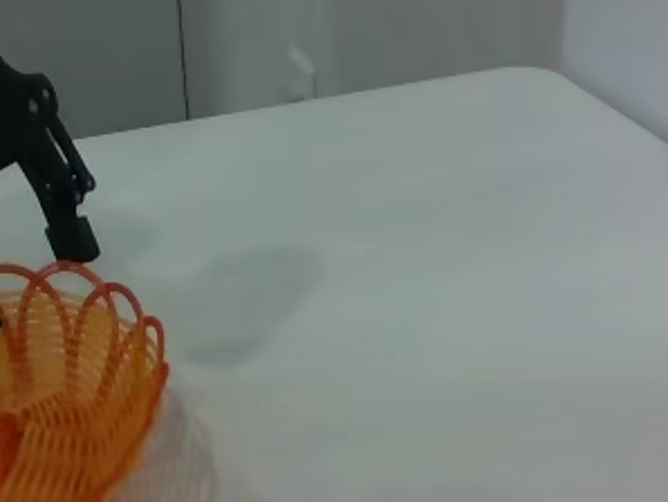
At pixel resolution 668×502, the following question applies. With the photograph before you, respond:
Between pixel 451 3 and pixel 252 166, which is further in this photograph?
pixel 451 3

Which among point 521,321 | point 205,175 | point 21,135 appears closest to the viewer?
point 21,135

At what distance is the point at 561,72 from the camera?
0.868m

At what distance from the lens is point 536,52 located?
991mm

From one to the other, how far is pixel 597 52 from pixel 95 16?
104.9 centimetres

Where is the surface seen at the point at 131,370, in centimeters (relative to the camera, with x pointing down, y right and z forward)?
(4.4, -7.4, 49.4)

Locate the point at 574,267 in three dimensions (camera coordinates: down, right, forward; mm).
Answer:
(8, 112, 650)

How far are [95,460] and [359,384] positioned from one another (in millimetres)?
138

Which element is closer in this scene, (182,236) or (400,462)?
(400,462)

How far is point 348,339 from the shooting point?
0.591 metres

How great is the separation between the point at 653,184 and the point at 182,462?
0.328 meters

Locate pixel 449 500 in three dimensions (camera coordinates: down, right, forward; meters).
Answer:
(0.092, 0.042, 0.500)

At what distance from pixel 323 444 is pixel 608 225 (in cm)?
23.0

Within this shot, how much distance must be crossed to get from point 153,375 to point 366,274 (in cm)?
17.0

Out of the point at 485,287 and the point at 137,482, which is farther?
the point at 485,287

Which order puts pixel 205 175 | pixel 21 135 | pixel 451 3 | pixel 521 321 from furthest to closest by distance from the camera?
pixel 451 3 > pixel 205 175 > pixel 521 321 > pixel 21 135

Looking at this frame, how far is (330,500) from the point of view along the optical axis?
49.8 centimetres

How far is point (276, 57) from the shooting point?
59.92 inches

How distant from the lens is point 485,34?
106.7cm

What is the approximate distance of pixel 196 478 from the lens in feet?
1.663

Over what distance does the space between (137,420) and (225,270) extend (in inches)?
6.91

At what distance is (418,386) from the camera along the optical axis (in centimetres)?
56.2

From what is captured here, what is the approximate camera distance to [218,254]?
2.152ft
